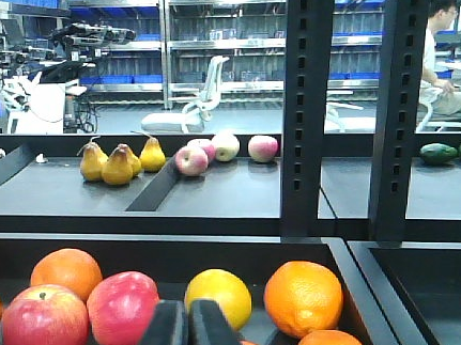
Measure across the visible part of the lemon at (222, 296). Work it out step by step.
Real span ≈ 8.0 cm
Edge pixels: (190, 283), (251, 309)
Apparent span = √((251 - 190)² + (309 - 283)²) = 66 px
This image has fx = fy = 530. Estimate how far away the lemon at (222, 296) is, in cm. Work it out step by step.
Distance = focal length · real span / apparent span = 530 · 8.0 / 66 = 64.2 cm
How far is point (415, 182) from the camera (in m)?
1.25
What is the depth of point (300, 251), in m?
0.77
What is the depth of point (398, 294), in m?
0.69
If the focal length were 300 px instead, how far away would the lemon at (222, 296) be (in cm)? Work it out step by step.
Distance = focal length · real span / apparent span = 300 · 8.0 / 66 = 36.4 cm
